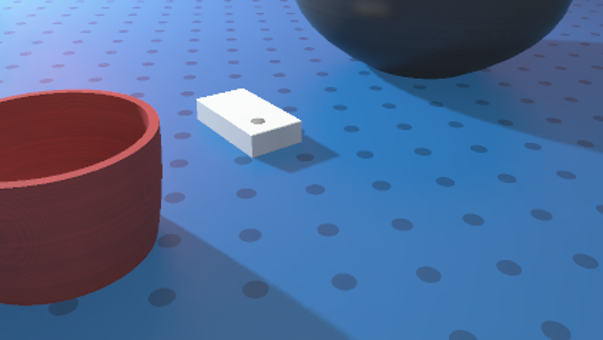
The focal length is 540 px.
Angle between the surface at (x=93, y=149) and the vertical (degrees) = 6
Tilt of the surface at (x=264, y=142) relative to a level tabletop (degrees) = 90
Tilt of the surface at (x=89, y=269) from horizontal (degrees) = 81
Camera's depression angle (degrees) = 29
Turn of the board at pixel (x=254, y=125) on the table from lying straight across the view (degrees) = 53
